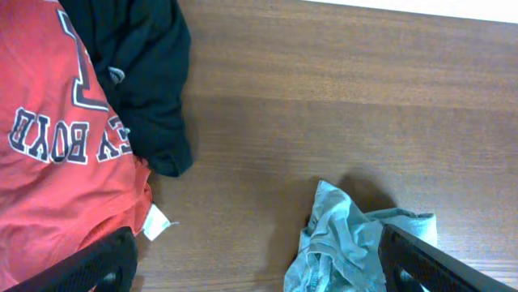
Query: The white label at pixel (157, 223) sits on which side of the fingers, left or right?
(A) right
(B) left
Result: B
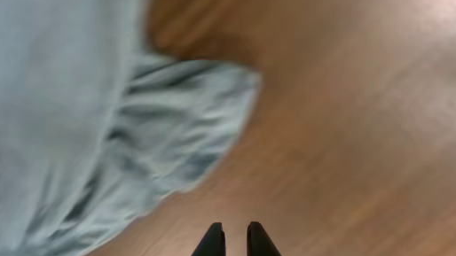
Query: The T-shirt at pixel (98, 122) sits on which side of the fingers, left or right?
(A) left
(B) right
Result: A
